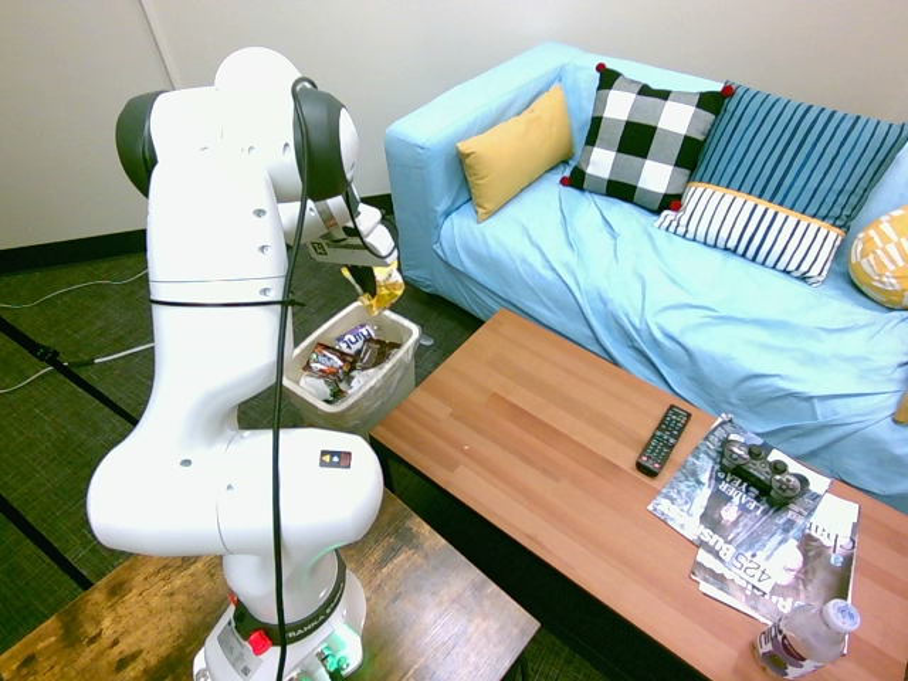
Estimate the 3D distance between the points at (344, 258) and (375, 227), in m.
0.125
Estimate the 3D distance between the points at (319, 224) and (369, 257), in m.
0.170
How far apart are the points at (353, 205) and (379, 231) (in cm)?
12.3
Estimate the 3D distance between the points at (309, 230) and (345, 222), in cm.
6.0
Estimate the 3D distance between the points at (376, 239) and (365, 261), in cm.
7.5
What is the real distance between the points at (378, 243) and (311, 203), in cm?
16.3
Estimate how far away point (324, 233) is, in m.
0.918
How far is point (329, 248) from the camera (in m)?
1.096
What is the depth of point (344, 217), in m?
0.907
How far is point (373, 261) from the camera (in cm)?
105.7
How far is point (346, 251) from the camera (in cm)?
107.6
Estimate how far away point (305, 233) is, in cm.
89.6
